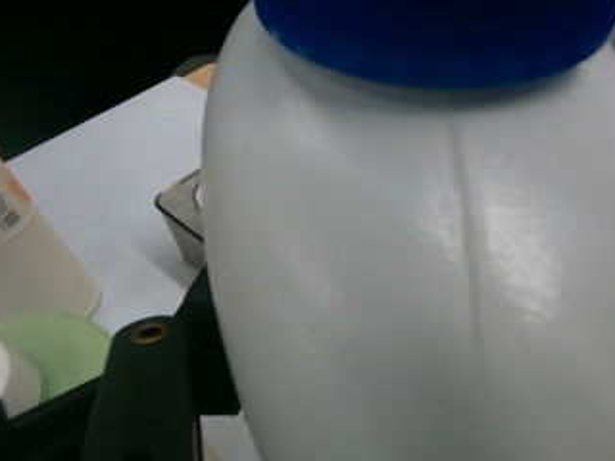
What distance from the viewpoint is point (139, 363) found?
0.071 m

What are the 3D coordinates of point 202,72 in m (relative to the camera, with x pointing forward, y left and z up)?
(0.641, 0.156, 0.239)

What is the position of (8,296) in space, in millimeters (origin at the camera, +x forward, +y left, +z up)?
(308, 210, -47)

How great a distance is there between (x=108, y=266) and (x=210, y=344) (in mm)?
359

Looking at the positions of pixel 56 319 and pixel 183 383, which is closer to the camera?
pixel 183 383

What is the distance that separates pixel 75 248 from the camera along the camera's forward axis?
41.7 cm

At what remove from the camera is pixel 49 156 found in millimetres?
505

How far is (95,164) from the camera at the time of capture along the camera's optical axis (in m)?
0.495

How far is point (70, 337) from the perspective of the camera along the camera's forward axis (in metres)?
0.155

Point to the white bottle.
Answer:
[431,250]

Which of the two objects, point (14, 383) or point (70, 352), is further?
point (70, 352)

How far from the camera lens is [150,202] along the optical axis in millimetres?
451

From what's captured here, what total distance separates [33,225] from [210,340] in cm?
27.0

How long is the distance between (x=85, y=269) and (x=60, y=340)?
0.237 meters

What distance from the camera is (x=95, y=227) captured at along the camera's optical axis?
1.419ft

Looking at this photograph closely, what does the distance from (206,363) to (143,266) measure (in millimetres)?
343

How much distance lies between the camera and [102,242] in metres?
0.420

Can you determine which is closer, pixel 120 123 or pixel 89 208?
pixel 89 208
